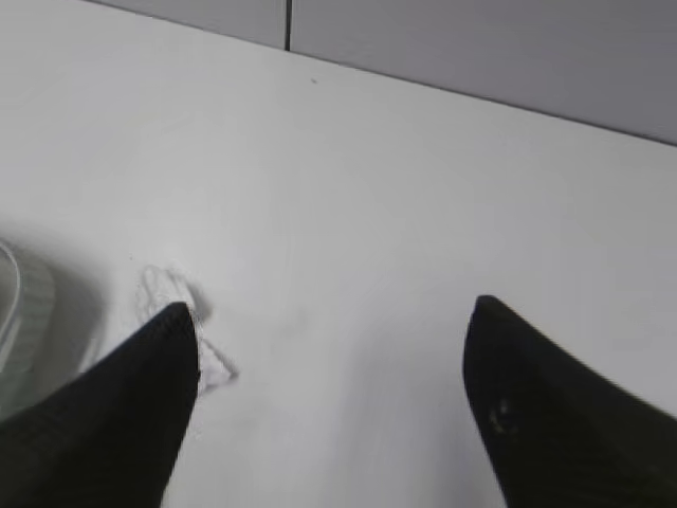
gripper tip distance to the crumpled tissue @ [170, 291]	270mm.
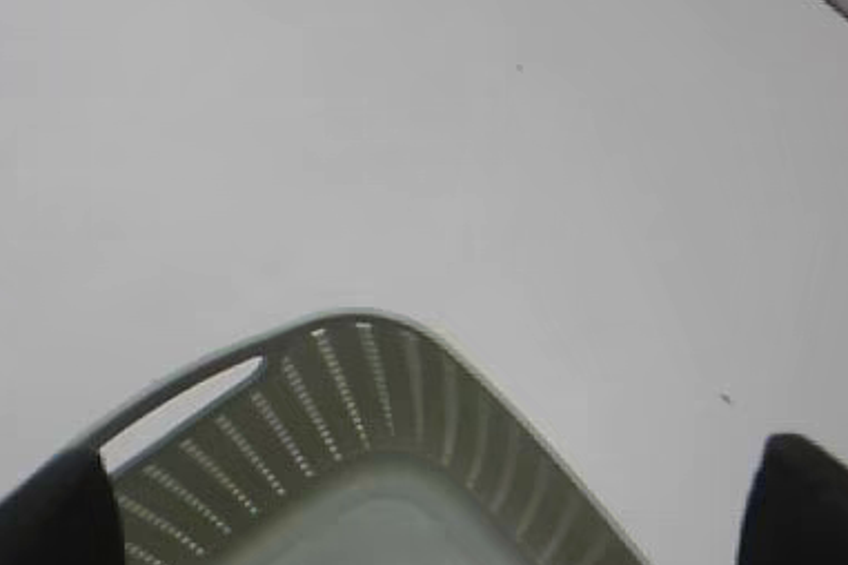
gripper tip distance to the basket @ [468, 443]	204mm.
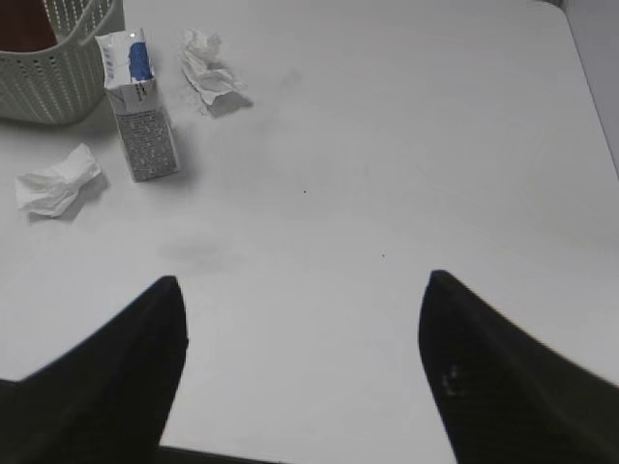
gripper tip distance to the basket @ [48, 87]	377mm.
